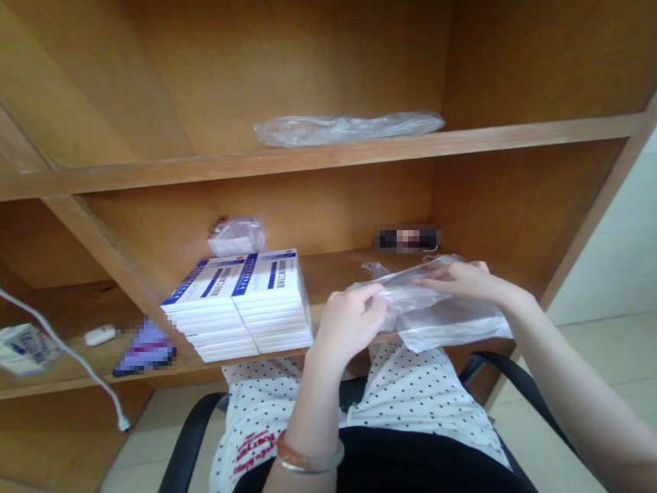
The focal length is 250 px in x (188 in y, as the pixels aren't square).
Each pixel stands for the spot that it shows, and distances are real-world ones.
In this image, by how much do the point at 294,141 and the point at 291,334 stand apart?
33.2 cm

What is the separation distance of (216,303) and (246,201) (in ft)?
1.198

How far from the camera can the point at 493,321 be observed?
37.3cm

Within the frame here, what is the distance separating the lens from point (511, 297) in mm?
283

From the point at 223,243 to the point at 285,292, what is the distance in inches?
9.53

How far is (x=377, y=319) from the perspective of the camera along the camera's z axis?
0.254 m

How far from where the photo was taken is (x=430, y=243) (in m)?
0.638

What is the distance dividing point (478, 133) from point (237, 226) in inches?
16.41

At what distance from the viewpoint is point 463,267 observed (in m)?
0.338

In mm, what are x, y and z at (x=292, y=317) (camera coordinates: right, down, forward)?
(-46, 123, 317)

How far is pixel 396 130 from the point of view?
0.289m

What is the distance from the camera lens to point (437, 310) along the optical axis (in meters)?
0.397

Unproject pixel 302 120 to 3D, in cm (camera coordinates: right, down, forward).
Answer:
(-3.0, -19.3, 29.2)

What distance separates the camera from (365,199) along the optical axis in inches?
24.13

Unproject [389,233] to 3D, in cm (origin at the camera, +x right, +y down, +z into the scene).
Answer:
(16.2, -4.4, 67.0)

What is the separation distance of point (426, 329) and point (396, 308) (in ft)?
0.399

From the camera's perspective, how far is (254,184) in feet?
1.773

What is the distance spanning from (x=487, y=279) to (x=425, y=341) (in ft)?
0.495
